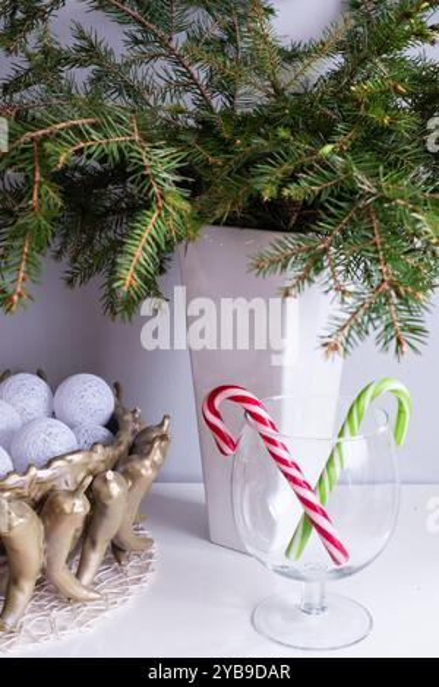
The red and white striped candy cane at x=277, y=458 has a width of 4.3 cm.
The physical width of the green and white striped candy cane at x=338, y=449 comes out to 4.5 cm.
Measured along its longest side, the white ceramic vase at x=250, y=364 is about 23.8 cm.
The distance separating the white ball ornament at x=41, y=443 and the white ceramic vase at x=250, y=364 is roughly 16.7 cm.
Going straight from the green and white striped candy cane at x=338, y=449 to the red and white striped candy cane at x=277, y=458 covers 4.3 cm.
